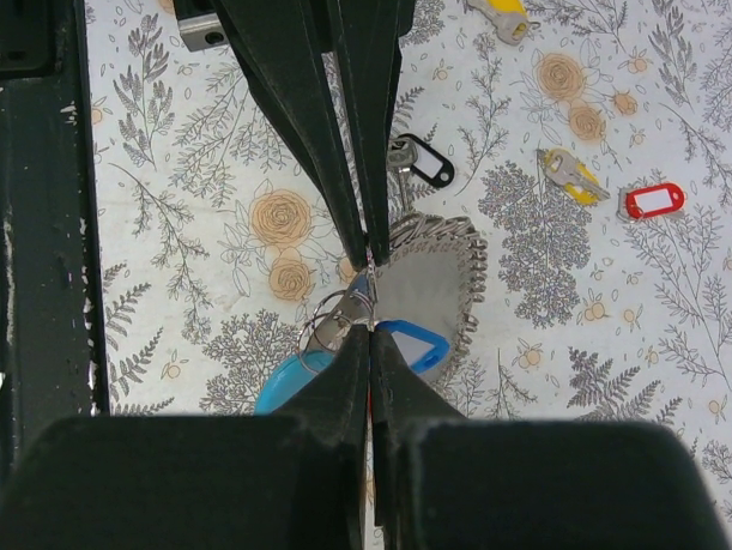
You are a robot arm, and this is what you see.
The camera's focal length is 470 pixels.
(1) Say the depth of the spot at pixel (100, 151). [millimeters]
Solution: 302 millimeters
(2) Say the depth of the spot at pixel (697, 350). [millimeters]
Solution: 330 millimeters
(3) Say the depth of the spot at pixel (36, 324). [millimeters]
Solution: 280 millimeters
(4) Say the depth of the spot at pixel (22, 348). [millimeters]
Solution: 277 millimeters
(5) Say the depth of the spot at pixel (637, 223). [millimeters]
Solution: 341 millimeters
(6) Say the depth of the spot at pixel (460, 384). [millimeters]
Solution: 306 millimeters
